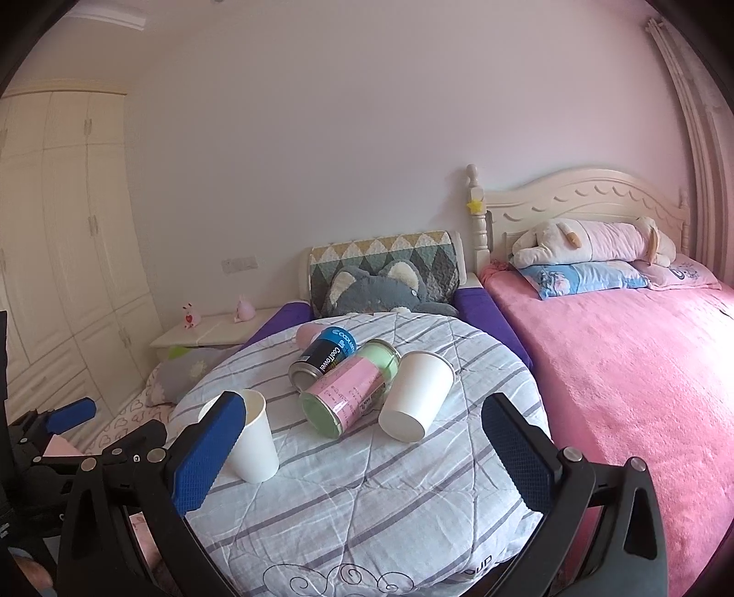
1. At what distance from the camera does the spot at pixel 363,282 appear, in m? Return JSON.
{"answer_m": 1.122}
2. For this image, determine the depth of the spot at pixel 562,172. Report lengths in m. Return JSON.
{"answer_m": 1.021}
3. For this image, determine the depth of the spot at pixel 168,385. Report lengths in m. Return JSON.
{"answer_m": 1.104}
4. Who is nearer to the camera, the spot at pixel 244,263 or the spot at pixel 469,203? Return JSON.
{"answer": "spot at pixel 469,203"}
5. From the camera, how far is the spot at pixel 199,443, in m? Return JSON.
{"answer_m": 0.071}
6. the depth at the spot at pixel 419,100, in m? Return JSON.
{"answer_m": 1.043}
